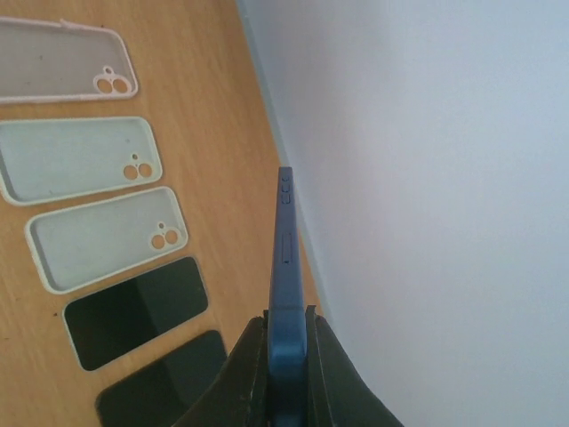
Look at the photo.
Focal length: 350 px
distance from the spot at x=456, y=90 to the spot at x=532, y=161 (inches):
4.4
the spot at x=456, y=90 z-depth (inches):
15.6
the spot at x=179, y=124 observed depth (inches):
17.2
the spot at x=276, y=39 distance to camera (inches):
21.4
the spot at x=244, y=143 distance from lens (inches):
20.2
